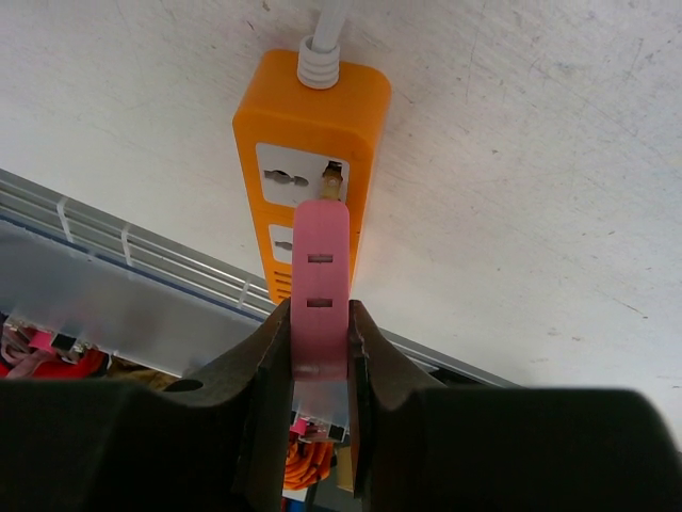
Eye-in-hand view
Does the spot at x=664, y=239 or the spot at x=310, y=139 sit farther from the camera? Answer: The spot at x=664, y=239
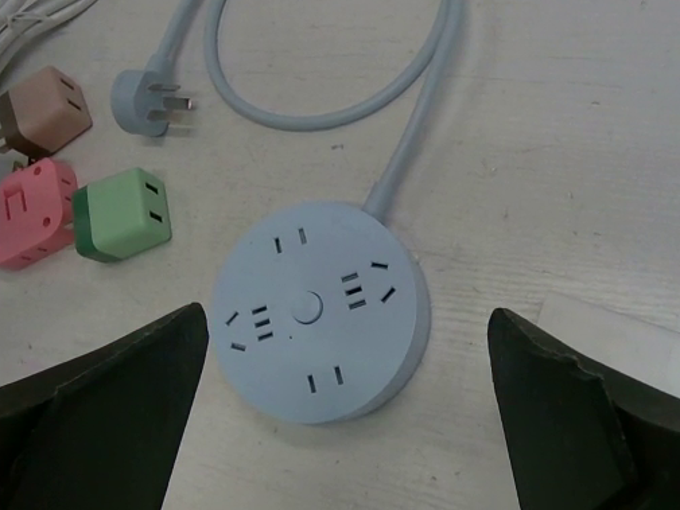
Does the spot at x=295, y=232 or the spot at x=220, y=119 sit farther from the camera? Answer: The spot at x=220, y=119
